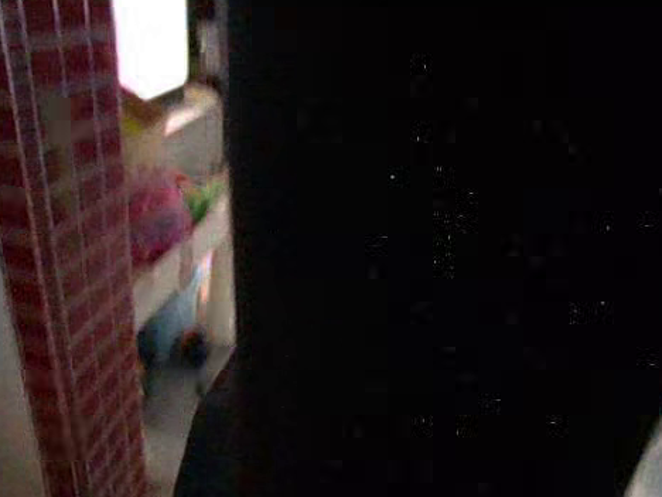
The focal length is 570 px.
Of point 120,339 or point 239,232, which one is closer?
point 239,232

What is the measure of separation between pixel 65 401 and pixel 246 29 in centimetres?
74.9

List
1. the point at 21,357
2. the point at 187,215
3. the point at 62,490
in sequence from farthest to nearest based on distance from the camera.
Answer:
the point at 187,215 → the point at 62,490 → the point at 21,357

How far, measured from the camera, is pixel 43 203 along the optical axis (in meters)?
0.57

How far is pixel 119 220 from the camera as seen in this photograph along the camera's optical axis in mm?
728

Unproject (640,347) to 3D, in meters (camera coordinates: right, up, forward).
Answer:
(0.032, -0.010, 0.062)

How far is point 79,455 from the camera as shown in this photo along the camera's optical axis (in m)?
0.75

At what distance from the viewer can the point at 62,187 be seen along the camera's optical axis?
1.954 feet

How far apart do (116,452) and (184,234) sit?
385 millimetres

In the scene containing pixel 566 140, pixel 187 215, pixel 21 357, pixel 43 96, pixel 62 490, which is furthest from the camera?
pixel 187 215

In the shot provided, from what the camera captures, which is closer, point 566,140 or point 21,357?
point 566,140

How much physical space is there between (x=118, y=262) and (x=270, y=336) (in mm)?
741

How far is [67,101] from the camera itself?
1.887ft

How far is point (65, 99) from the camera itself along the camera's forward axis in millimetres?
572

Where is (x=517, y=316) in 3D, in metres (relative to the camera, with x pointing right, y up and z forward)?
(0.019, -0.007, 0.060)

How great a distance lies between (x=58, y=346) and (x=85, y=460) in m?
0.21

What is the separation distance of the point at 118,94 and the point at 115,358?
363 mm

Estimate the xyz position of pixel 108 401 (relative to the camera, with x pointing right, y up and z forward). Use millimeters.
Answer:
(-316, -217, 797)

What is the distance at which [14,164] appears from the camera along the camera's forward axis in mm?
535

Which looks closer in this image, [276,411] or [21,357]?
[276,411]

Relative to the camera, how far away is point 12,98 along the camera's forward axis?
501mm

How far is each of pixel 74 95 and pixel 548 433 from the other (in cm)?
62.1

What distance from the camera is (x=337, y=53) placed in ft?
0.17
